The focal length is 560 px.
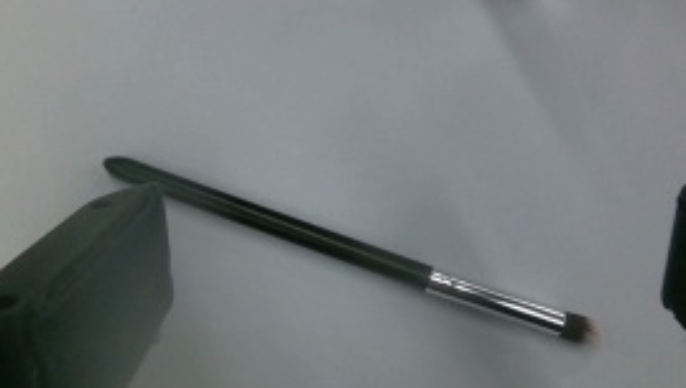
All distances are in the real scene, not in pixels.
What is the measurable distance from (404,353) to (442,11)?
0.364ft

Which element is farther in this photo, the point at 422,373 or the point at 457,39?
the point at 457,39

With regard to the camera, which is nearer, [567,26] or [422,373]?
[422,373]

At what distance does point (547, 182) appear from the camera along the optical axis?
0.171 m

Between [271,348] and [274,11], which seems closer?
[271,348]

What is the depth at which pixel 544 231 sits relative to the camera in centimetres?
16.8

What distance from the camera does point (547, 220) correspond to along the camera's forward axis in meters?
0.169

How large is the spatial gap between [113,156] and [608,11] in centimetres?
17.0

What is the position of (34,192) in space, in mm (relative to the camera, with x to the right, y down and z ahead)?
(-94, -1, 172)

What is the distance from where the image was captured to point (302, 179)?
17.2 centimetres

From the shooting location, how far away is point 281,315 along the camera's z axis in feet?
0.539

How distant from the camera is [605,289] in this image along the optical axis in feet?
0.540

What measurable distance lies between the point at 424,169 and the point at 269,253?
5.4cm

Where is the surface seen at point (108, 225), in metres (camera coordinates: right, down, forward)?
(-0.033, 0.004, 0.080)

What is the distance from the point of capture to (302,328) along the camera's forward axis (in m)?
0.164

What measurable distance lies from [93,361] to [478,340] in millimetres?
117

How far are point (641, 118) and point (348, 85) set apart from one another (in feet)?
0.316

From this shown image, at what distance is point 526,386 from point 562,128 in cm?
8.0

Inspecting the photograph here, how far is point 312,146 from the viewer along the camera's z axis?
0.572 ft

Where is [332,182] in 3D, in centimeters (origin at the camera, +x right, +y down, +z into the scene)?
(-0.3, -0.4, 17.2)

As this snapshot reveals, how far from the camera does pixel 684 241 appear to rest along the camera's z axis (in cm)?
8.9
